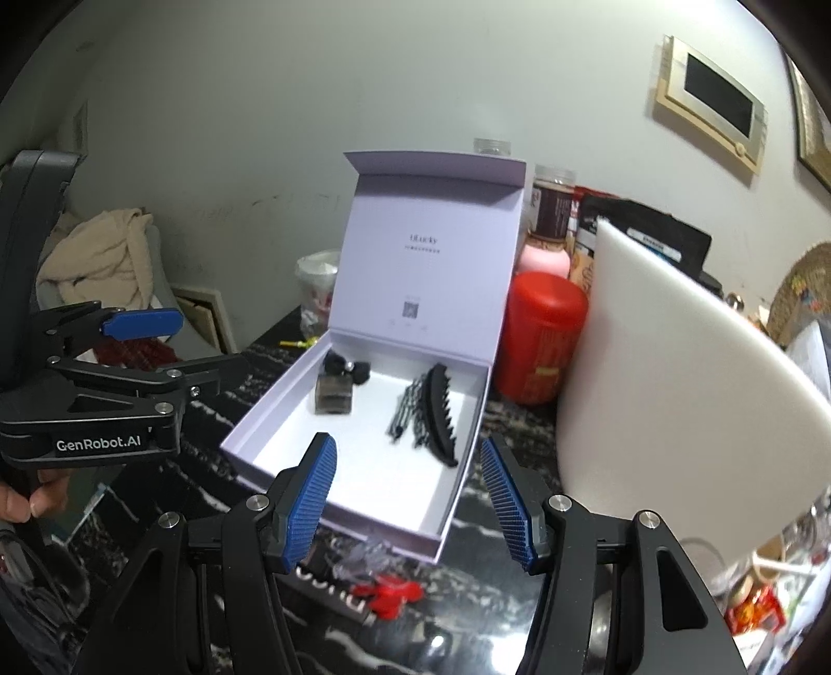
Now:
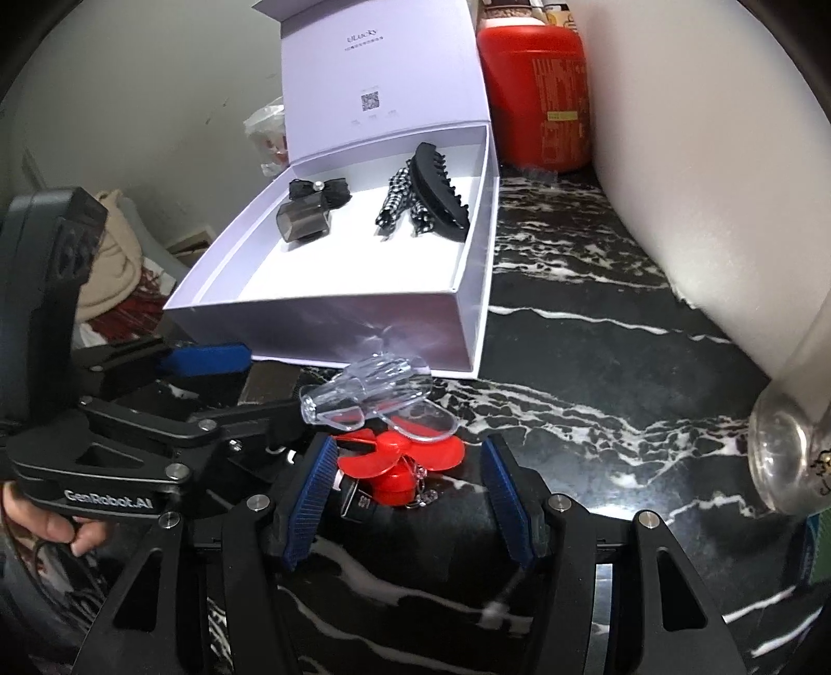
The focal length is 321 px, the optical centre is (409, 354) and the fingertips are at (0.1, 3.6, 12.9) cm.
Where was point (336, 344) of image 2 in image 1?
[346, 522]
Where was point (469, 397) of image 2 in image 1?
[430, 572]
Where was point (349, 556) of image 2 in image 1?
[352, 641]
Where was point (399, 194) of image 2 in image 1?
[410, 409]
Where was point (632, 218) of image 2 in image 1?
[564, 465]
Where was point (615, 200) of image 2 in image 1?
[560, 443]
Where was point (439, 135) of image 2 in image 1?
[452, 361]
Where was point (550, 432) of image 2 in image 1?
[469, 597]
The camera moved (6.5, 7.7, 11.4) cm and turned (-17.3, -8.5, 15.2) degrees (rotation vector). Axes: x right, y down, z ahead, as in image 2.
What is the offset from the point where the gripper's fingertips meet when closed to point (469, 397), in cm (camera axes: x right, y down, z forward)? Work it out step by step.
Same point in image 1: (430, 572)
Lens distortion: too large to triangulate
Depth ≈ 15.2 cm
Right of the camera = (x − centre x) × depth / focal length = (469 − 409) × 15.2 / 321 = 2.8 cm
Down from the camera = (y − centre y) × depth / focal length = (397 − 354) × 15.2 / 321 = 2.0 cm
Offset = (right, down, depth) − fingertips = (2.8, 2.0, 15.2) − (0.1, 3.6, 12.9) = (2.7, -1.6, 2.3) cm
Between the fingers? no
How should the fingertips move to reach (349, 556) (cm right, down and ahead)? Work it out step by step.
Same point in image 1: (352, 641)
Lens distortion: too large to triangulate
Depth ≈ 12.1 cm
Right of the camera ≈ -2.7 cm
Down from the camera ≈ 9.1 cm
Offset = (right, down, depth) − fingertips = (-2.7, 9.1, 12.1) − (0.1, 3.6, 12.9) = (-2.8, 5.5, -0.8) cm
Between the fingers? no
